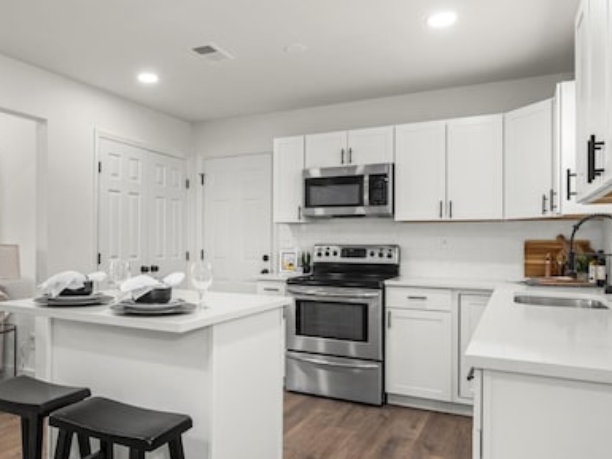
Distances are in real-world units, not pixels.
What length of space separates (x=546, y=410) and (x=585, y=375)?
0.12 m

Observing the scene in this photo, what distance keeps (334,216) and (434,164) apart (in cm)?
89

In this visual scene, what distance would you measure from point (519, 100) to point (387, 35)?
1.46 metres

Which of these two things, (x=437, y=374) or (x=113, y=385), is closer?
(x=113, y=385)

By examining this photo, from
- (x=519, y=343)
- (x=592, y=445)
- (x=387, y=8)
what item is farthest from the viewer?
(x=387, y=8)

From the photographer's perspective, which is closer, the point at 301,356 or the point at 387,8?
the point at 387,8

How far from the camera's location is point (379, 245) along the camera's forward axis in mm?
4599

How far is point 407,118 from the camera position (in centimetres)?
454

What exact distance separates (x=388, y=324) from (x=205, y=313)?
2270 millimetres

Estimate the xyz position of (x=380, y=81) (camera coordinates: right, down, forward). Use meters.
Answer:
(0.57, -1.16, 4.20)

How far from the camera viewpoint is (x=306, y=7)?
2.92 m

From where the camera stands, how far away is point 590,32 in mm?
1930

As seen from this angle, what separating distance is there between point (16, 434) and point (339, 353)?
2.29m

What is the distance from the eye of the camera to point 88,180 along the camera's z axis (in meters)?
4.06

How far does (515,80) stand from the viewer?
423 cm

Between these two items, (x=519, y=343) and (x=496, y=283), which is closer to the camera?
(x=519, y=343)

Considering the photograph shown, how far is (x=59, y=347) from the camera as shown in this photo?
2.14m

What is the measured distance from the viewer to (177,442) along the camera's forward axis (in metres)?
1.62

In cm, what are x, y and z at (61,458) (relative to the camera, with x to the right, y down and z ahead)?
(-80, 75, 155)

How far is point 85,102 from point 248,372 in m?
3.01

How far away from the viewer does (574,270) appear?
3.52 metres

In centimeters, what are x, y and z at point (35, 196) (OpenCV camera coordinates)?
(-220, -27, 396)

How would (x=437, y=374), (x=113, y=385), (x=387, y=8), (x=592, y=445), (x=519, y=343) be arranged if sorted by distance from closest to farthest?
1. (x=592, y=445)
2. (x=519, y=343)
3. (x=113, y=385)
4. (x=387, y=8)
5. (x=437, y=374)
